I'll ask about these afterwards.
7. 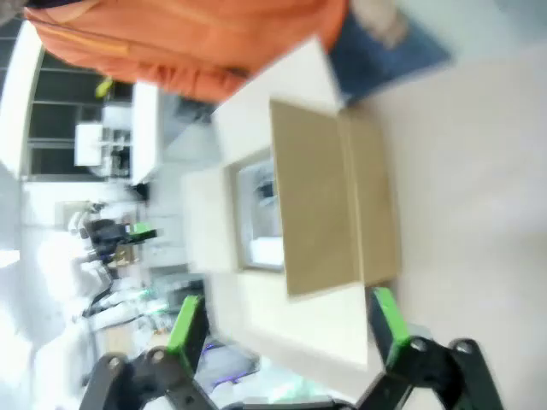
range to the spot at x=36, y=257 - 399.8 cm
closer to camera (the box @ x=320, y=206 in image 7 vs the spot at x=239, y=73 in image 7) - the box @ x=320, y=206 in image 7
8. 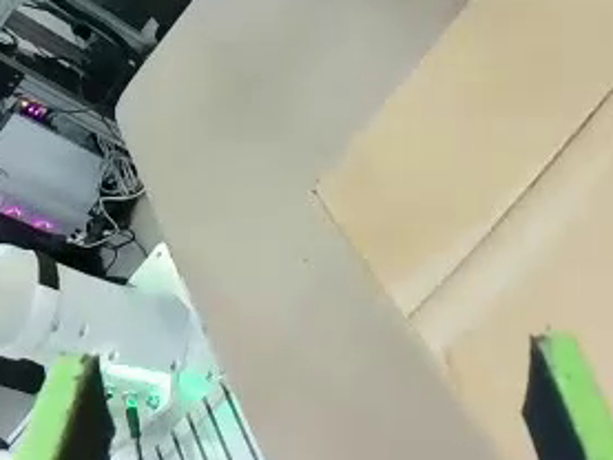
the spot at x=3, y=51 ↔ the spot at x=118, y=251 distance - 72.9 cm
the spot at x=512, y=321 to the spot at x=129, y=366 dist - 55.1 cm
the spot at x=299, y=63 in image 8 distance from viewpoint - 70.0 cm
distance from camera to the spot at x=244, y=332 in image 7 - 86.1 cm
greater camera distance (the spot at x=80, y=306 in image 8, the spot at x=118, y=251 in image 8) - the spot at x=118, y=251 in image 8
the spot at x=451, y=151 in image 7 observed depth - 37.5 cm
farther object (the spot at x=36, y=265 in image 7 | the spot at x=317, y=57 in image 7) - the spot at x=36, y=265 in image 7
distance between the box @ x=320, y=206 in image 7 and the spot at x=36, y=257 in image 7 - 543.4 cm
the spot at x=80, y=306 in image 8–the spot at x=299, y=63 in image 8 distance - 33.0 cm
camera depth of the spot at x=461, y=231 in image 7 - 36.8 cm
